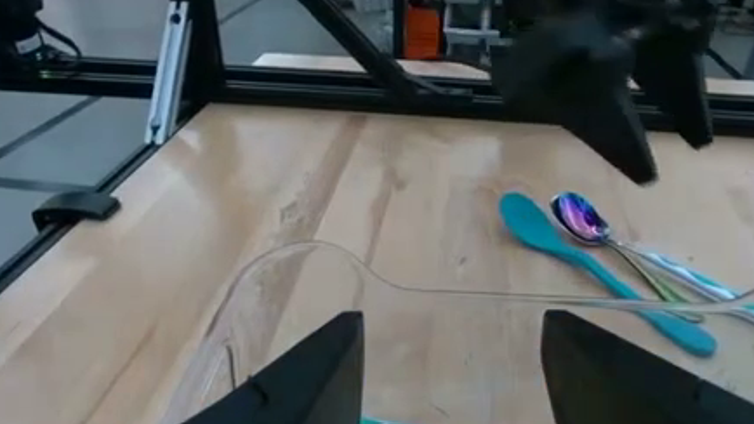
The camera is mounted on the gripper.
[request] Align with the light blue spoon @ (x=527, y=223): left or right? Reply in plain English.
[reply] Relative to the end effector, the light blue spoon @ (x=527, y=223) falls on the right.
[request] Distance the end effector must still advance to draw level with the iridescent spoon @ (x=574, y=209) in mm? Reply in plain English.
[reply] Along the tool axis, the iridescent spoon @ (x=574, y=209) sits beyond the tool tip by 307 millimeters.
[request] The teal handle @ (x=681, y=331): nearer than 210 millimeters to the end effector's fingertips? Return a boolean.
[reply] False
[request] Depth to the light blue spoon @ (x=527, y=223), please. Use mm. Reply in plain English.
[reply] The light blue spoon @ (x=527, y=223) has a depth from the camera of 427 millimeters.
[request] Operator check: the iridescent spoon @ (x=574, y=209) left or right of TCP? Reply in plain English.
[reply] To bring the tool in line with the iridescent spoon @ (x=574, y=209), nudge it right.
